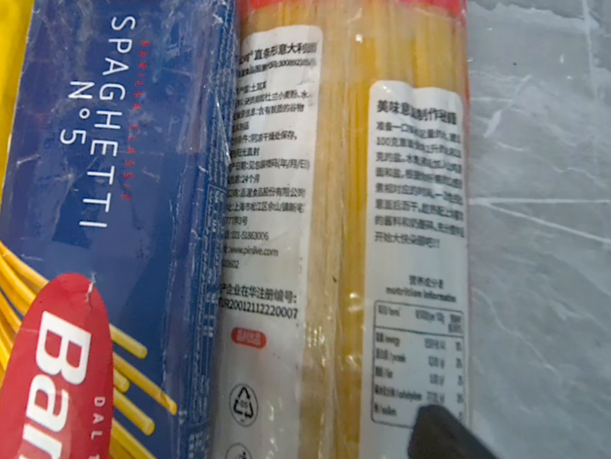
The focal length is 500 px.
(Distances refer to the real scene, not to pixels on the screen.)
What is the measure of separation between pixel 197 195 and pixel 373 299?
0.191ft

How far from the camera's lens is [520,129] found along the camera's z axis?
0.663 ft

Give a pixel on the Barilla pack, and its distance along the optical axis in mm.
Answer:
(112,175), 145 mm

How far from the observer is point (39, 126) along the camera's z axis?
14.6 centimetres

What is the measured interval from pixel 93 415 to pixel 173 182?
6.4 centimetres

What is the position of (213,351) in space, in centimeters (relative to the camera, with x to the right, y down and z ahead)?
(-2.9, 3.3, 15.5)

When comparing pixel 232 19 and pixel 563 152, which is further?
pixel 563 152

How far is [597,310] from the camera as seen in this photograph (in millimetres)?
197

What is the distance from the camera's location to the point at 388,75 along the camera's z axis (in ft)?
0.545

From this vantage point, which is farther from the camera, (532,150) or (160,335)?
(532,150)

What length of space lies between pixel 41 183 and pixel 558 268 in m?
0.174

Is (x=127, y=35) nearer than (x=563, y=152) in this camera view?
Yes

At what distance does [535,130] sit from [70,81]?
0.167 m

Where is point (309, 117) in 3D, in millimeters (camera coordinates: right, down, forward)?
(0, -34, 163)

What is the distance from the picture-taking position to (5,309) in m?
0.138

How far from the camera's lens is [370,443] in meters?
0.152

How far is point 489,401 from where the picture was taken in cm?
19.0

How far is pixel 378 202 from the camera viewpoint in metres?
0.160
